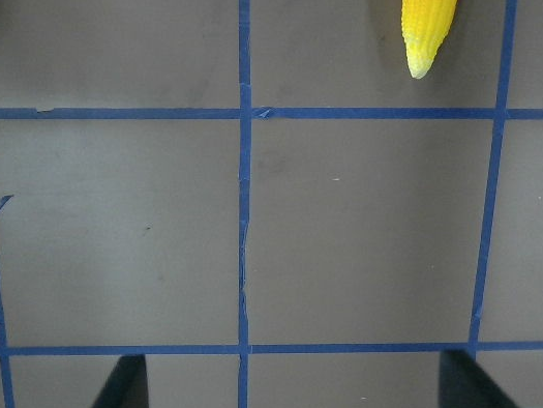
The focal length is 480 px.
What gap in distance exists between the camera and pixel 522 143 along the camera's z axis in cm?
46.1

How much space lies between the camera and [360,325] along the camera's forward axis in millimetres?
501

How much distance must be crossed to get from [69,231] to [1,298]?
0.102 m

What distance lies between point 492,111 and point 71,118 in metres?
0.388

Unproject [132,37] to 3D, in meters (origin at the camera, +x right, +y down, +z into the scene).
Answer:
(-0.122, -0.146, 0.415)

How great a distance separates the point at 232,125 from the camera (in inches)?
17.33

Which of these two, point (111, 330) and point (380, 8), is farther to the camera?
point (111, 330)

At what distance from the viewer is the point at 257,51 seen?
0.424 meters

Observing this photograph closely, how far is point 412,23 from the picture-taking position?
0.394 meters

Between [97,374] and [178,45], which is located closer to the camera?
[178,45]

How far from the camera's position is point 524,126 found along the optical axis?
45.7 centimetres

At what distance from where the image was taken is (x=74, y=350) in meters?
0.489

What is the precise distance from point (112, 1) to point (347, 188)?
0.886 feet

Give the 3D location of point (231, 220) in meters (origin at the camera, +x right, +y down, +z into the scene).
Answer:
(-0.039, 0.015, 0.464)

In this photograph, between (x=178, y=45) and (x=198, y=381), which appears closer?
(x=178, y=45)

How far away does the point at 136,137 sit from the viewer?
1.435 ft

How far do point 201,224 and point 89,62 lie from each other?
178 mm

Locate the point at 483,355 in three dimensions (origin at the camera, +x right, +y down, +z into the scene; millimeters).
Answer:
(223, 160, 519)

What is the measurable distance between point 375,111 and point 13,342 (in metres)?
0.426

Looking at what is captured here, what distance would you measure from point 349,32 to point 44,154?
0.298m

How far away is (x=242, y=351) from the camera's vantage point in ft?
1.644
